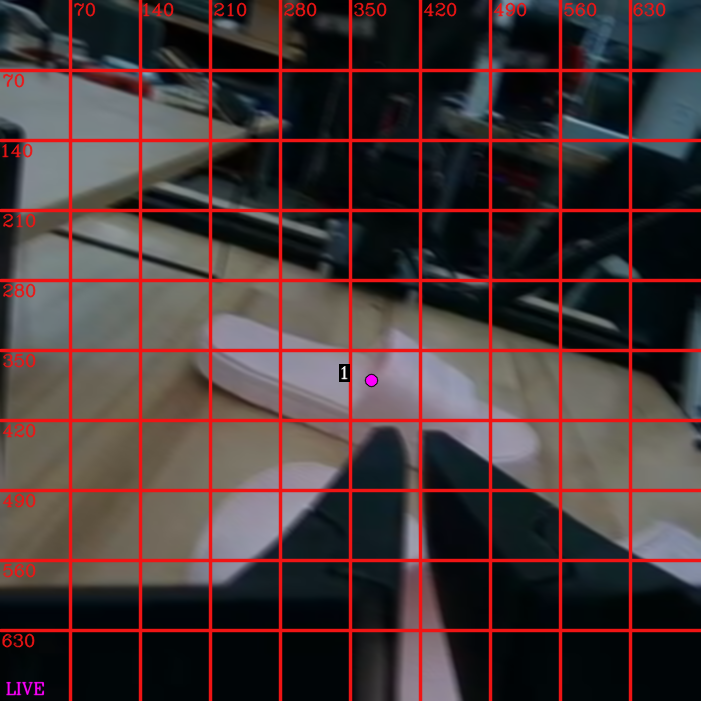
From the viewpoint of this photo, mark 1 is 430 millimeters away.
